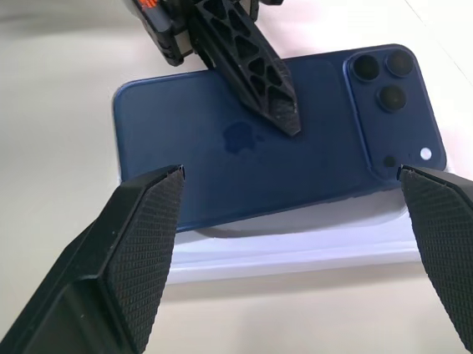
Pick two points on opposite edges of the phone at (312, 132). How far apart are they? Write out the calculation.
Real size ≈ 16.0 cm
Edges: (119, 162), (433, 114)
Apparent size = √((433 - 119)² + (162 - 114)²) = 318 px
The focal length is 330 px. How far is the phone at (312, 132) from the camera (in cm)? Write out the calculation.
Depth = focal length · real size / apparent size = 330 · 16.0 / 318 = 16.6 cm
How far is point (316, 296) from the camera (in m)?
0.15
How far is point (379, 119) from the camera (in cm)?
16.7
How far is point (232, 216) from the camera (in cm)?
15.3
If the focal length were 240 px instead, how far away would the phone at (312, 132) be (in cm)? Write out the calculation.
Depth = focal length · real size / apparent size = 240 · 16.0 / 318 = 12.1 cm
